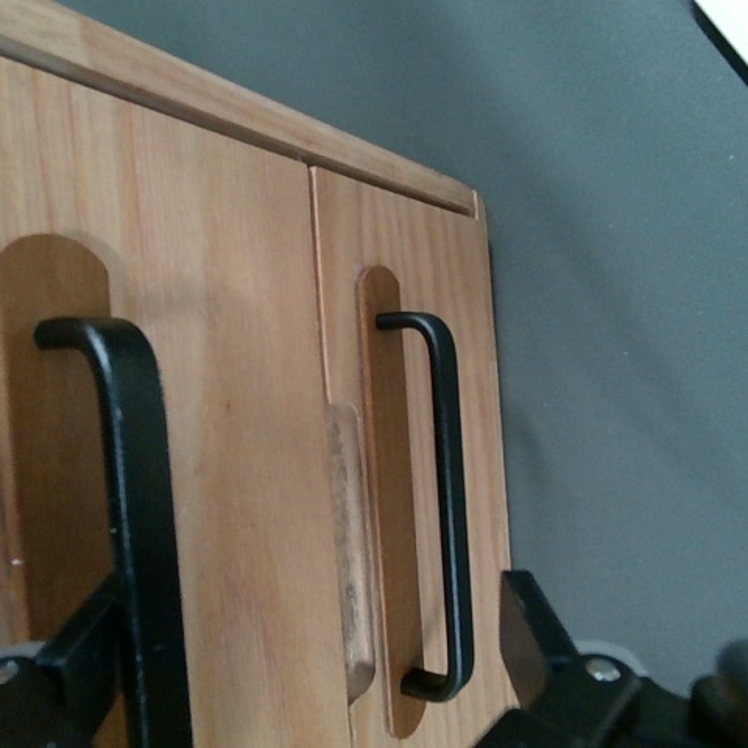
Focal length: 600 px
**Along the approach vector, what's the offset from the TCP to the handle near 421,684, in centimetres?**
8.9 cm

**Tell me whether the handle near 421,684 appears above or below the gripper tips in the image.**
below

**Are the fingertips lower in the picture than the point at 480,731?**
no

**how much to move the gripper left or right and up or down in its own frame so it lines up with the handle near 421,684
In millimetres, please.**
38 mm right, then 91 mm down

